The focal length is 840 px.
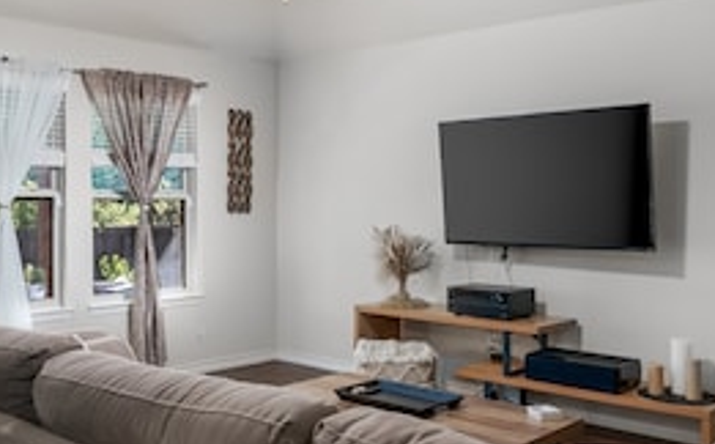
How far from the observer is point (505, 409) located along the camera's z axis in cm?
375

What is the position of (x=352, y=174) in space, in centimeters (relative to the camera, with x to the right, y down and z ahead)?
(-6, -35, 636)

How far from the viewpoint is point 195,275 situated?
638cm

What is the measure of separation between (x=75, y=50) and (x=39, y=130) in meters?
0.64

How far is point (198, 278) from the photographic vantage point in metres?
6.38

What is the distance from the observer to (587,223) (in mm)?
4911

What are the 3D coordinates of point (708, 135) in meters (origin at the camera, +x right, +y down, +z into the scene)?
(1.87, -0.46, 4.72)

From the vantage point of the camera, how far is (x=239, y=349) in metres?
6.64

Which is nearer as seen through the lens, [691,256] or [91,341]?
[91,341]

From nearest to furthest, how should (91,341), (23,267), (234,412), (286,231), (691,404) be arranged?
(234,412) < (91,341) < (691,404) < (23,267) < (286,231)

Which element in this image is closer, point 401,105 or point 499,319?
point 499,319

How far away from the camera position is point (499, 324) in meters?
5.03

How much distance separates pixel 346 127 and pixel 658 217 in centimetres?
242

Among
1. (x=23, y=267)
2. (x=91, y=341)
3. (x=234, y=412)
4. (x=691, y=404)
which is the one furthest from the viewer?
(x=23, y=267)

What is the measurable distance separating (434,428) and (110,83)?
4.81 metres

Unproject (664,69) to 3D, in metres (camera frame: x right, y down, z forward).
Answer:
(1.69, -0.84, 4.87)

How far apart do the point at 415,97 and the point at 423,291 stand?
136cm

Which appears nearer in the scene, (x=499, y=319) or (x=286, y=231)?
(x=499, y=319)

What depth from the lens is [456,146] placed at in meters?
5.46

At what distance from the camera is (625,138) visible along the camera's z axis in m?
4.77

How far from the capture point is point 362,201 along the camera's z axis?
6.28m

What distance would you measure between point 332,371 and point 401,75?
7.42 ft

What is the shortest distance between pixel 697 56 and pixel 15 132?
3.98m
